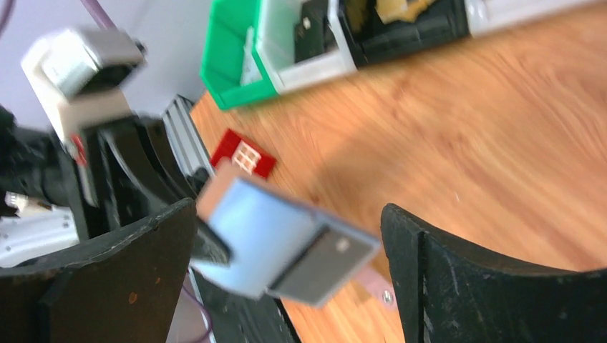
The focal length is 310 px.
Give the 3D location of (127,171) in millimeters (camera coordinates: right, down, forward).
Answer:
(-113, 1, 200)

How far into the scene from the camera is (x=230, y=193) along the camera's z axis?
0.210 metres

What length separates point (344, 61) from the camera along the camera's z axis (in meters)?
0.362

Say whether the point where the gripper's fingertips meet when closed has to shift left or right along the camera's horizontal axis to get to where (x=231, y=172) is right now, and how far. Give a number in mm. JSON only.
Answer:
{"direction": "left", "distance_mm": 41}

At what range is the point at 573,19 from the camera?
272 millimetres

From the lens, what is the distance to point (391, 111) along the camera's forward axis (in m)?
0.356

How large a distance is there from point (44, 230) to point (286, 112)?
1.146ft

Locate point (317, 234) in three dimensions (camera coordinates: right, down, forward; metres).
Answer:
(0.013, 0.049, 0.232)

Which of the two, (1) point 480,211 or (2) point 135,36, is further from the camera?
(2) point 135,36

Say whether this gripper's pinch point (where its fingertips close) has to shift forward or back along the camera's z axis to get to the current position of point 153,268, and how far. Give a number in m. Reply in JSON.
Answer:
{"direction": "back", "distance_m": 0.044}

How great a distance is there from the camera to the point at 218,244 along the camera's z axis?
22.6 centimetres

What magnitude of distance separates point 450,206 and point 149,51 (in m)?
0.560

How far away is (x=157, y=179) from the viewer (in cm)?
21.6

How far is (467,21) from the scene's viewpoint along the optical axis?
0.946 ft

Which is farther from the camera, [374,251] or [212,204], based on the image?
[374,251]

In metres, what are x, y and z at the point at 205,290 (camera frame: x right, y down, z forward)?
(-0.142, 0.182, 0.460)

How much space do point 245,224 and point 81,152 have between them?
11.3cm

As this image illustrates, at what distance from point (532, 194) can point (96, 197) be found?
13.31 inches

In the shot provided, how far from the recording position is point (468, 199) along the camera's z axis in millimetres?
288

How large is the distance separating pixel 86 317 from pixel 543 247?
1.003 ft

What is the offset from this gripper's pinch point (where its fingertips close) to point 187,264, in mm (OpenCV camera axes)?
(-44, 24, -12)

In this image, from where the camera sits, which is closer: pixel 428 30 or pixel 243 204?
pixel 243 204

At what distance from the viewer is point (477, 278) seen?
0.067 metres

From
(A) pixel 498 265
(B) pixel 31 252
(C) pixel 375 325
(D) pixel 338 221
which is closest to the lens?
(A) pixel 498 265

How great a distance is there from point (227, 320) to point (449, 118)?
1.236ft

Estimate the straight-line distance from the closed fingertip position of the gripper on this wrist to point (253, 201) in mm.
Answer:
67

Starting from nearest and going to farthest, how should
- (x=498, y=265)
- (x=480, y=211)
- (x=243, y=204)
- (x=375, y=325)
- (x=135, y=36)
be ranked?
1. (x=498, y=265)
2. (x=243, y=204)
3. (x=480, y=211)
4. (x=375, y=325)
5. (x=135, y=36)
